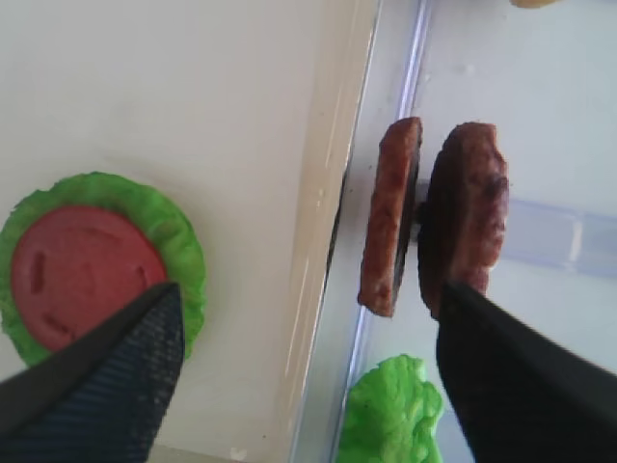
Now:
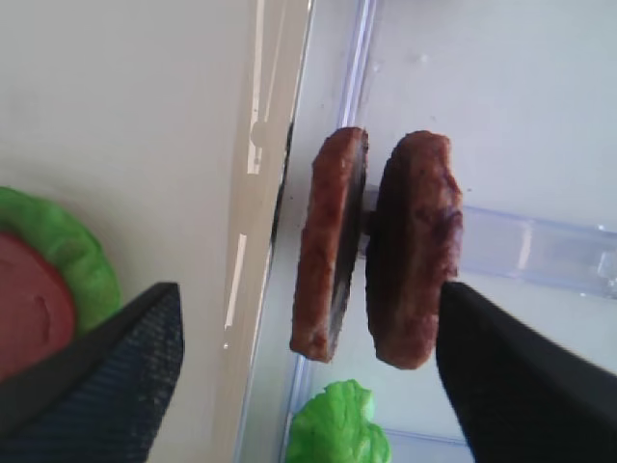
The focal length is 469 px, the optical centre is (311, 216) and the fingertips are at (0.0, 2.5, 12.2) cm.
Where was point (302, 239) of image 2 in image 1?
[372, 205]
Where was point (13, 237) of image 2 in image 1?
[121, 217]
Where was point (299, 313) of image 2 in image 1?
[368, 266]
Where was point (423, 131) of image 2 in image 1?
[472, 122]
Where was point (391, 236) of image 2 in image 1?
[444, 210]
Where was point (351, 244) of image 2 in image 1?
[408, 221]
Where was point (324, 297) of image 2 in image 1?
[390, 250]
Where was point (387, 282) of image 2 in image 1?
[439, 250]
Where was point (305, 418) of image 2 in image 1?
[359, 391]
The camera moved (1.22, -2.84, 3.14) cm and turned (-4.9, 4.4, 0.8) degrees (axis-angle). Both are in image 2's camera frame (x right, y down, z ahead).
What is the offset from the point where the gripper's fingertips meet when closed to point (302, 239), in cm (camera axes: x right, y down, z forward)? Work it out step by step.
Same point in image 1: (372, 205)
Lens distortion: small
Corrected for the turn = (372, 205) rotated by (4.9, -4.4, -0.8) degrees = (335, 164)
Shift in y = 164 - 239 = -75 px
Pixels from centre = 164 - 216 = -52 px
Depth = (focal length * move down - pixels from centre * move ahead) / shift = (469 * (-2.84) - (-52) * 3.14) / (-75) = (-1331.96 - (-163.28)) / (-75) = -1168.68 / (-75) = 15.6 cm
Right of the camera = (x - centre x) * depth / focal length = (302 - 311) * 15.6 / 469 = -0.3 cm
Down from the camera = (y - centre y) * depth / focal length = (239 - 216) * 15.6 / 469 = 0.8 cm
From the fingertips = (right, down, depth) - fingertips = (-0.3, 0.8, 15.6) - (0.0, 2.5, 12.2) = (-0.3, -1.7, 3.4) cm
Between the fingers? no
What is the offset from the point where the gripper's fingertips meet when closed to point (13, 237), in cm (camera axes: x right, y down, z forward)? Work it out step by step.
Same point in image 1: (121, 217)
Lens distortion: small
Corrected for the turn = (121, 217) rotated by (4.9, -4.4, -0.8) degrees = (77, 179)
Shift in x = 77 - 13 = 64 px
Pixels from centre = 77 - 311 = -234 px
Depth = (focal length * move right - pixels from centre * move ahead) / shift = (469 * 1.22 - (-234) * 3.14) / 64 = (572.18 - (-734.76)) / 64 = 1306.94 / 64 = 20.4 cm
Right of the camera ≈ -12.7 cm
Down from the camera ≈ 0.9 cm
From the fingertips = (right, down, depth) - fingertips = (-12.7, 0.9, 20.4) - (0.0, 2.5, 12.2) = (-12.7, -1.6, 8.2) cm
Between the fingers? no
